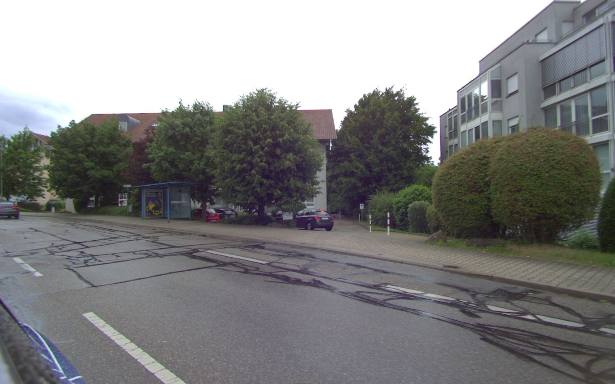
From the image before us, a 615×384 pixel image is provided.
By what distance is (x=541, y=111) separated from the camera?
19507 millimetres

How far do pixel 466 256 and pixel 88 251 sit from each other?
1150 centimetres

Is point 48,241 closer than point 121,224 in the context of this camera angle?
Yes

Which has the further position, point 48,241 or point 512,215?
point 48,241

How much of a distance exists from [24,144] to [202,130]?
123 feet

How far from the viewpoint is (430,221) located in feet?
52.7

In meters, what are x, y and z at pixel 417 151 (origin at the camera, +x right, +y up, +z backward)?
(12.02, 3.99, -33.54)

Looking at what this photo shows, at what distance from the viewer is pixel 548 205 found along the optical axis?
7763mm

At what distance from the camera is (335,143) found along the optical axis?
122 feet

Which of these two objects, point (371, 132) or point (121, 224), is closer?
point (121, 224)

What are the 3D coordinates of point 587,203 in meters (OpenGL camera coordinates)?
(6.83, -0.30, -7.66)

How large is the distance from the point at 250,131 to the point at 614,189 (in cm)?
1335

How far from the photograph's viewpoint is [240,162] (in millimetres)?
15715

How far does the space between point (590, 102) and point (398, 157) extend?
15.8 m

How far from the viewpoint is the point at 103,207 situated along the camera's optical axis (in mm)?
31936

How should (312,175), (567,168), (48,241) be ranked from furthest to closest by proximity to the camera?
(312,175) > (48,241) > (567,168)

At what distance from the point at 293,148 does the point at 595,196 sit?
38.2ft

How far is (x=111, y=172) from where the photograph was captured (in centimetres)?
3021

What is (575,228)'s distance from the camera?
26.1 ft

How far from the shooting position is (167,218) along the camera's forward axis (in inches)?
776

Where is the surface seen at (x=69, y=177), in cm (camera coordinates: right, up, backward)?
(-2060, 119, -2819)

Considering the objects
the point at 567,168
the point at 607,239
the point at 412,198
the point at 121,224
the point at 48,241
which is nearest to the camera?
the point at 567,168

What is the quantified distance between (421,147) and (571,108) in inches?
583
